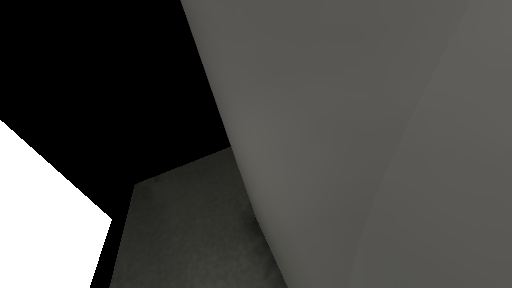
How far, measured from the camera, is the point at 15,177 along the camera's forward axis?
4.709ft

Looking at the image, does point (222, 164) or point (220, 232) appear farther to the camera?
point (222, 164)

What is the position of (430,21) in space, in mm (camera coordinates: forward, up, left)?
(71, 47, -67)

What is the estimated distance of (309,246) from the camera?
14.13 inches

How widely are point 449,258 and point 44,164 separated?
261.4 centimetres

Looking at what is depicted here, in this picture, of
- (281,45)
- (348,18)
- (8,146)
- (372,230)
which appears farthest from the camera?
(8,146)

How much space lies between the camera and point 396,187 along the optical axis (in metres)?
0.116

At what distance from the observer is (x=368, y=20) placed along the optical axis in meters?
0.093

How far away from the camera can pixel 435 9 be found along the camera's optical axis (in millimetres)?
69

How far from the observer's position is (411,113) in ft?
0.298

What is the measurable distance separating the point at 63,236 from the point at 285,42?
2.417 meters

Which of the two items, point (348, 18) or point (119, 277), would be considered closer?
point (348, 18)

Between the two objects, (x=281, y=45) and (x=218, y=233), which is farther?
(x=218, y=233)

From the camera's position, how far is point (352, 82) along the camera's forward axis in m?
0.117

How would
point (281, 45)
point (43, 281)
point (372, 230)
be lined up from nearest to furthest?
point (372, 230)
point (281, 45)
point (43, 281)

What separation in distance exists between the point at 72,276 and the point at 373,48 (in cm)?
246.9

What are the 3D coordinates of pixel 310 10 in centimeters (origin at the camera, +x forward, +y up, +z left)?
(12.7, 9.2, -3.7)

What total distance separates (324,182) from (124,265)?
7.254 feet

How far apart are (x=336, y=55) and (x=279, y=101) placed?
0.378 feet

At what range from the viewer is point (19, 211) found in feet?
4.506

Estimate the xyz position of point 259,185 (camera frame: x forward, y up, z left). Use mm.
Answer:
(698, -156, -13)

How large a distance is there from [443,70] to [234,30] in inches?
11.34

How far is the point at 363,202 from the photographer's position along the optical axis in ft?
0.498
